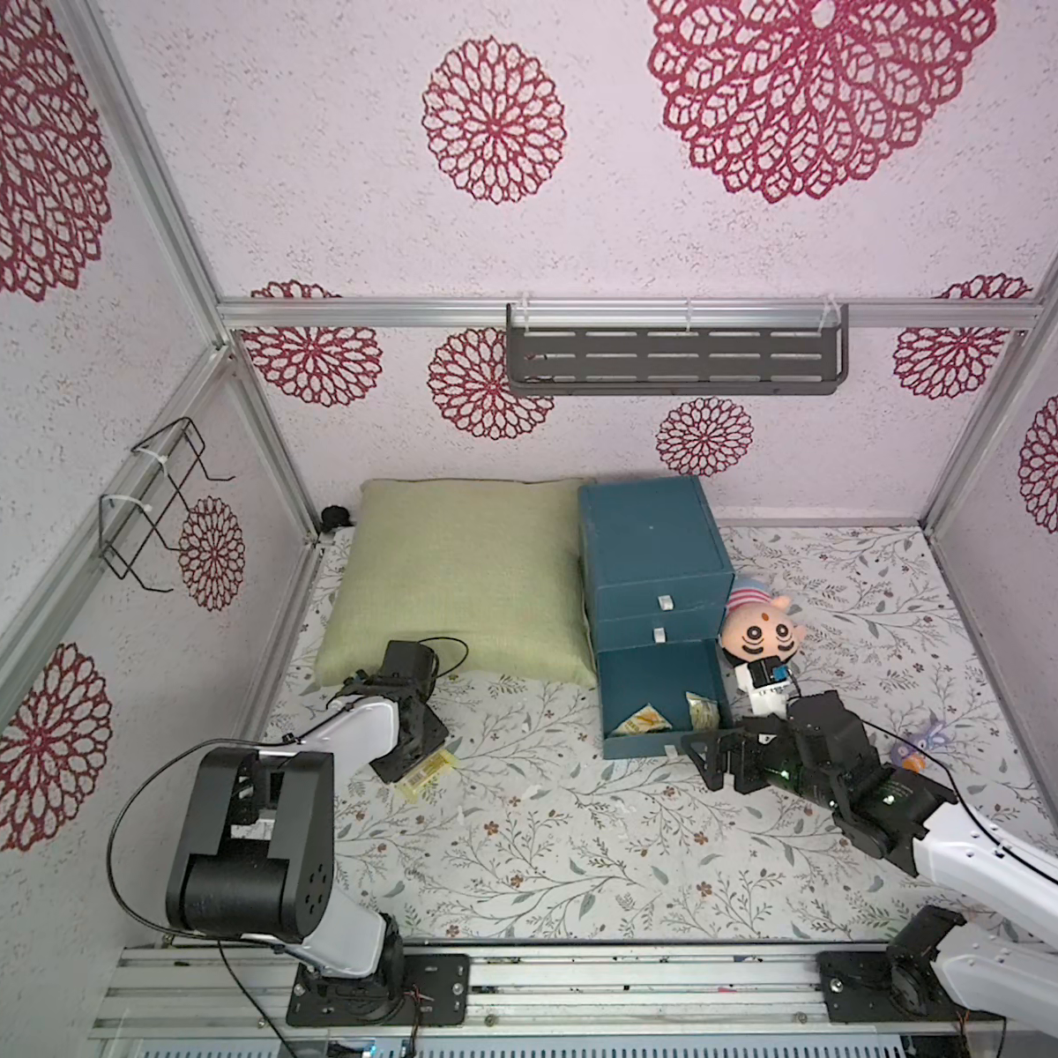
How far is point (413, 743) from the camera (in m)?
0.779
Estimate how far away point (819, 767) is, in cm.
64.1
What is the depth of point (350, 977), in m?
0.628
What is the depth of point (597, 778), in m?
0.925
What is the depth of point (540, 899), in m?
0.824
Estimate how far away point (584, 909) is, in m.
0.816
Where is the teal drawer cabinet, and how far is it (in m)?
(657, 559), 0.894 m
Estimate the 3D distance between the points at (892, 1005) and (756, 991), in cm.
14.9
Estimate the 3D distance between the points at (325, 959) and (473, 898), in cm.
27.9
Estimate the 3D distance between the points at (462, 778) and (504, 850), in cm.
12.1
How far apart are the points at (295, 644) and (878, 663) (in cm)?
95.1
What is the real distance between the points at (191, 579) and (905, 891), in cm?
104.3
